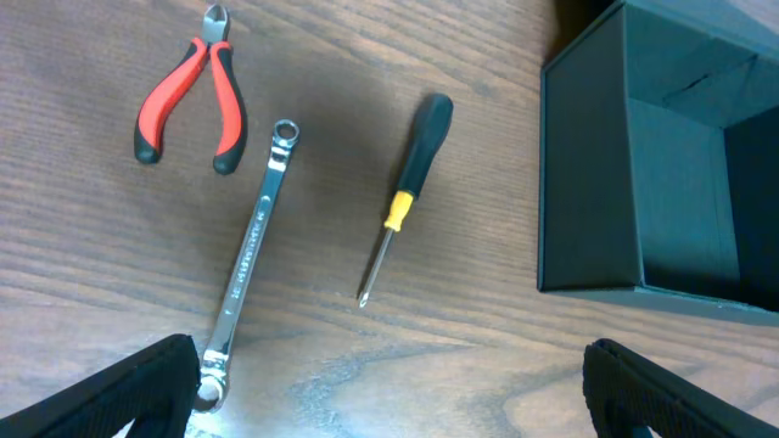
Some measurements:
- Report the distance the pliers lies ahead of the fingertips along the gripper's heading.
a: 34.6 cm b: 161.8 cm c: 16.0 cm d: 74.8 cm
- c
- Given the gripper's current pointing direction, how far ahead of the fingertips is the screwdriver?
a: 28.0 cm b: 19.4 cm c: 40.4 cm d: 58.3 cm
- b
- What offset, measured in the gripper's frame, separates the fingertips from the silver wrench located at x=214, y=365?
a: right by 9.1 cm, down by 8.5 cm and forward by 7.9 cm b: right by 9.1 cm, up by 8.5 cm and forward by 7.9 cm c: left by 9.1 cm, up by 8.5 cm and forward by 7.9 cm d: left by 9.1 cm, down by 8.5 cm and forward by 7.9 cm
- d
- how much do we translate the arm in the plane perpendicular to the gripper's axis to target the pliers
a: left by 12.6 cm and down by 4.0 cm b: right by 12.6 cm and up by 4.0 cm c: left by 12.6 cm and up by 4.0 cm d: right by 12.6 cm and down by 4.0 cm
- c
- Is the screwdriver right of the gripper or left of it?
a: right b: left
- a
